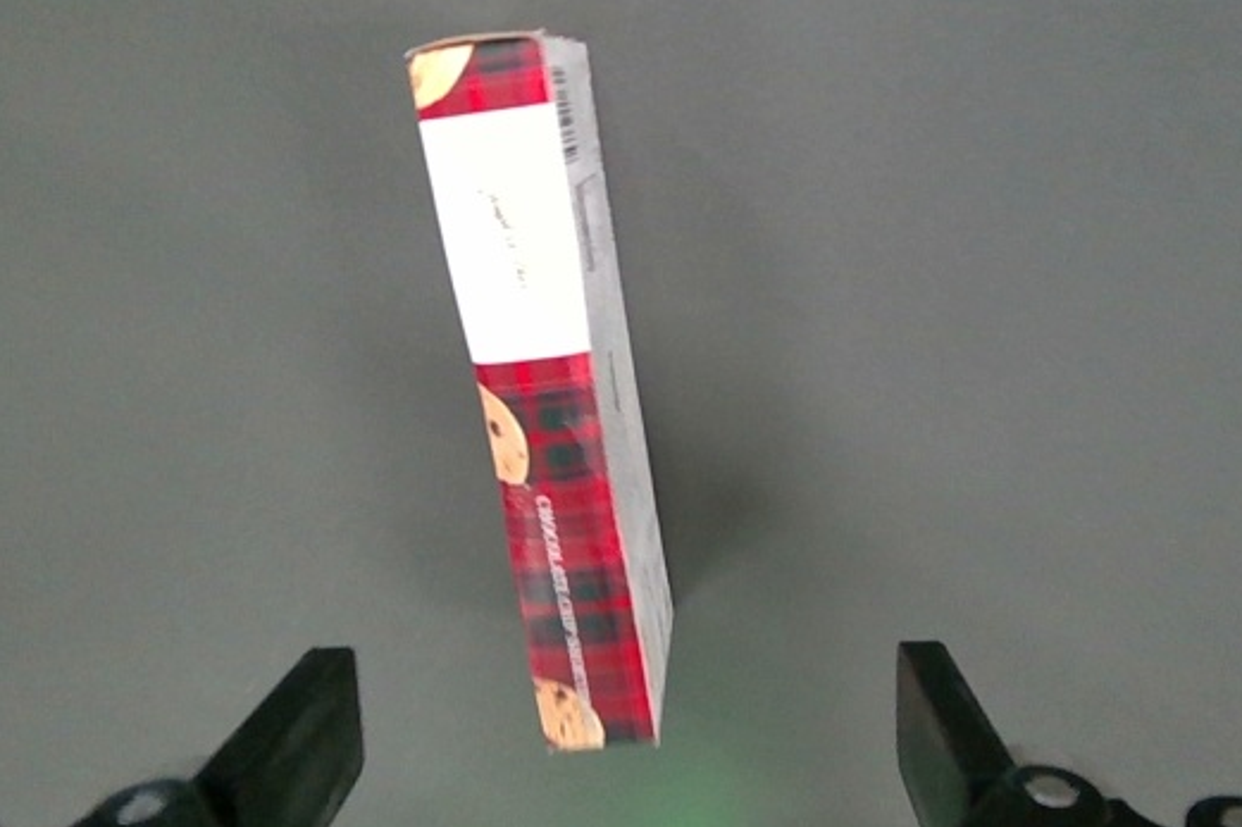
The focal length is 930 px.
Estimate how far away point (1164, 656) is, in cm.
42.0
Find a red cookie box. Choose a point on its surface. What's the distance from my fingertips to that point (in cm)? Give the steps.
Where the fingertips would meet: pixel (619, 647), depth ≈ 16.3 cm
Red cookie box: pixel (544, 399), depth ≈ 29.2 cm
Ahead = object depth - fingertip depth = 29.2 - 16.3 = 12.9 cm
Right of the fingertips ≈ -3.3 cm
Down from the fingertips ≈ -3.7 cm
Total distance = √(ahead² + right² + down²) = √(12.9² + (-3.3)² + (-3.7)²) = 13.8 cm
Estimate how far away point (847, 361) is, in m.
0.385
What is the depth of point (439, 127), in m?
0.270
